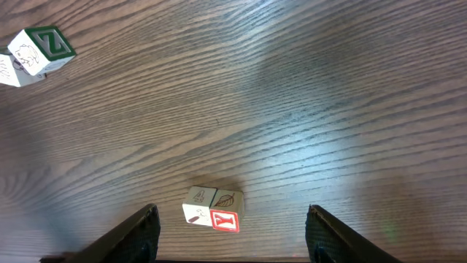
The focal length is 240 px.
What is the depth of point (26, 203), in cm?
39.8
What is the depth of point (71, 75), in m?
0.239
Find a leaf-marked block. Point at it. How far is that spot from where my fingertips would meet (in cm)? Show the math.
Where the fingertips would meet: pixel (230, 217), depth ≈ 9.5 cm
Leaf-marked block: pixel (41, 48), depth ≈ 19.8 cm
Forward = object depth - fingertip depth = 19.8 - 9.5 = 10.3 cm
Right of the fingertips ≈ -16.0 cm
Down from the fingertips ≈ -10.4 cm
Distance = sqrt(forward^2 + right^2 + down^2) = sqrt(10.3^2 + (-16.0)^2 + (-10.4)^2) = 21.7 cm
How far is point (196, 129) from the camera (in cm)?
23.5
